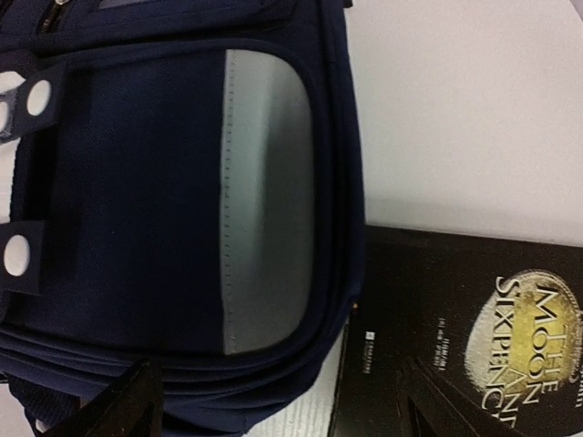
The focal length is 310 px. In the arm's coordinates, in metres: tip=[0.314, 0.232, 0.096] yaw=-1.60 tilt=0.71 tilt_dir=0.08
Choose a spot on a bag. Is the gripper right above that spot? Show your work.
Bag: pixel (126, 268)
Where the gripper would land: (303, 337)
Error right in the image ≈ -0.064 m
Error up in the image ≈ 0.036 m
Image right, in the arm's axes = (cos(yaw), sin(yaw)) = (cos(-1.60), sin(-1.60)) = (-0.029, -1.000)
Image up, in the arm's axes = (-sin(yaw), cos(yaw)) = (1.000, -0.029)
Move = error right × image right + error up × image up = -0.064 × (-0.029, -1.000) + 0.036 × (1.000, -0.029) = (0.038, 0.063) m
New position = tip + move = (0.314, 0.232) + (0.038, 0.063) = (0.352, 0.295) m
Distance to move = √(0.038² + 0.063²) = 0.074 m
Lined up (within 0.02 m)? 0.074 ≥ 0.02, so no
